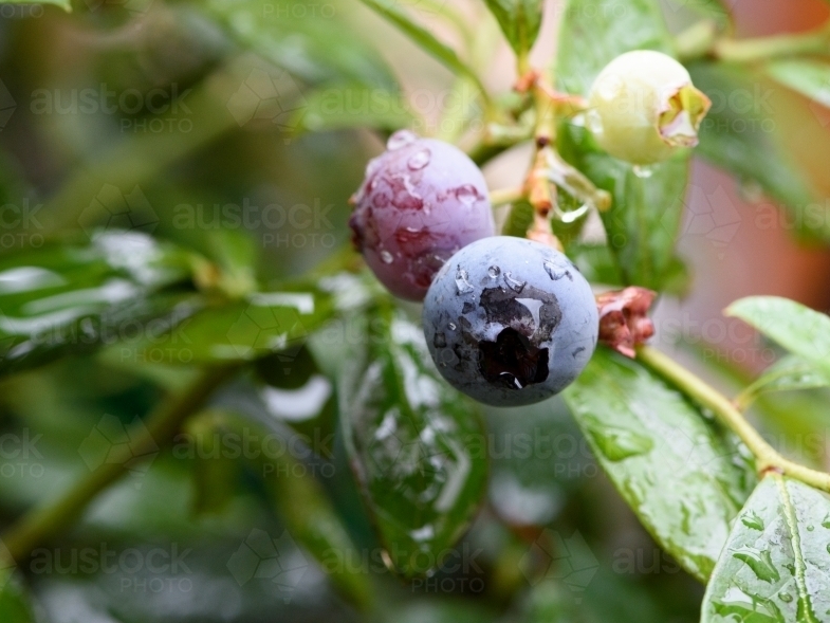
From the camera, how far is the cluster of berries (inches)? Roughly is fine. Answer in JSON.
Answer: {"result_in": 4}
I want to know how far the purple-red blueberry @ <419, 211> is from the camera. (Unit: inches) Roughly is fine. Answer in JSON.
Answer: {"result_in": 5}
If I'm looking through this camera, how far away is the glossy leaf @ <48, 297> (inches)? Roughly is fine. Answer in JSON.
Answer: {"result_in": 6}
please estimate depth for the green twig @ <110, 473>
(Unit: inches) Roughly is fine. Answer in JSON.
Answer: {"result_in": 6}
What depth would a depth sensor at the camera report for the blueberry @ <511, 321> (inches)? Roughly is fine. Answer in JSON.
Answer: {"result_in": 4}
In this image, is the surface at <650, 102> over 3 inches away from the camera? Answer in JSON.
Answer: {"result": true}
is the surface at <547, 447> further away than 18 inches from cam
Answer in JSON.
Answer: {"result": false}
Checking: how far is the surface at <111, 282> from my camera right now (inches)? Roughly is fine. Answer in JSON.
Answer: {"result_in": 6}
